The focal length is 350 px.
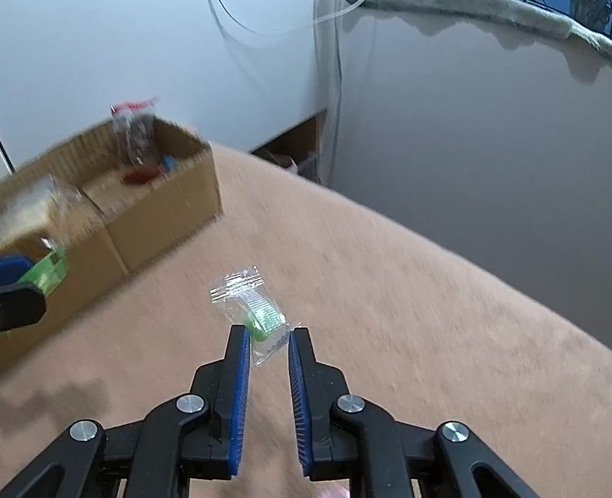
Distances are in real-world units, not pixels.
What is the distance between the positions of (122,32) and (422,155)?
57.9 centimetres

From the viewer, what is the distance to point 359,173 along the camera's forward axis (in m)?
0.81

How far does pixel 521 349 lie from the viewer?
19.6 centimetres

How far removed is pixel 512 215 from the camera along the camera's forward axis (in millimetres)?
592

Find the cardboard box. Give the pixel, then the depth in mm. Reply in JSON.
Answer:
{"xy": [161, 210], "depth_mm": 230}

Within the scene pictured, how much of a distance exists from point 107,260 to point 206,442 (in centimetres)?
18.7

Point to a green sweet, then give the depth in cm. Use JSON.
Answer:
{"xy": [254, 311], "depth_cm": 12.7}

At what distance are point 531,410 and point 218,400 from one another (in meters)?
0.20

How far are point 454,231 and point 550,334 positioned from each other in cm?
54.0

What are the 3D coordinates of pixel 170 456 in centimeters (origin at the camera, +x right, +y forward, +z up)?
(-2.7, 5.8, -4.3)

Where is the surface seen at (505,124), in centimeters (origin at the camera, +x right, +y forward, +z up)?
(35.9, 50.5, 21.4)

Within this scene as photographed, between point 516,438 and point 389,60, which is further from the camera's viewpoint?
point 389,60

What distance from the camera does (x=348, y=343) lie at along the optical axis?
0.674 ft

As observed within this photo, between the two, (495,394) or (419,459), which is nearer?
(419,459)

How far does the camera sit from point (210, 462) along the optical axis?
6.3cm

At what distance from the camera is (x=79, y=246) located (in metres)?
0.18

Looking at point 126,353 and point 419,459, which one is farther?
point 126,353

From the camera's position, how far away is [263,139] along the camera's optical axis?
0.63 meters

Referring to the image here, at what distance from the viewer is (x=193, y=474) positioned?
0.06 meters
